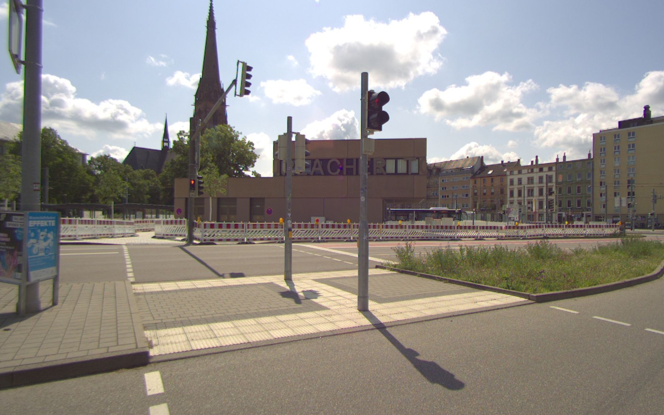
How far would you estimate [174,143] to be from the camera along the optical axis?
267 feet

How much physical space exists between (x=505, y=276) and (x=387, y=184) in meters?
22.8

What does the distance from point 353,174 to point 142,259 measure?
71.6 ft

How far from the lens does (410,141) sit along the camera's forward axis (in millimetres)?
30419

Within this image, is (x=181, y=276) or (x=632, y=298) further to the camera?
(x=181, y=276)

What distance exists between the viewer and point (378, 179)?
3084 centimetres

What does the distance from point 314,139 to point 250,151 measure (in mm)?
49899

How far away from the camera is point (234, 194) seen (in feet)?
108

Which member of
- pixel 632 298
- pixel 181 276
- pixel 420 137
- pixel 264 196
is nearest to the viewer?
pixel 632 298

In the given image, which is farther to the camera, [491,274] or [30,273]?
[491,274]

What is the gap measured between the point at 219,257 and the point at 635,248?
15253 mm

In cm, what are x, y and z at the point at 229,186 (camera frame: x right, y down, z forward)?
(-887, -172, 3306)

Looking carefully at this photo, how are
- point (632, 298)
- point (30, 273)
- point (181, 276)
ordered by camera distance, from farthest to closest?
point (181, 276) > point (632, 298) > point (30, 273)

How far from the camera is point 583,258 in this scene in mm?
11196

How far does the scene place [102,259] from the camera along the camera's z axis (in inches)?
432

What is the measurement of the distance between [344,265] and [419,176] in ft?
69.1

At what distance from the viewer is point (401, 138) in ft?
100

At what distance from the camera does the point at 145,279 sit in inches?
325

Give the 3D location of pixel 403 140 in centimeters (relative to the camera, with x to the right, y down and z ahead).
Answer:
(584, -523, 3047)

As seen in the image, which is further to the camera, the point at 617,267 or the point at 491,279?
the point at 617,267

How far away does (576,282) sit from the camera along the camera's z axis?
7.52m

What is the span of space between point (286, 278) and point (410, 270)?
122 inches

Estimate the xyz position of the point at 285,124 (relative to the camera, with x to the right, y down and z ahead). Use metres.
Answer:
(-1.02, -1.76, 8.40)
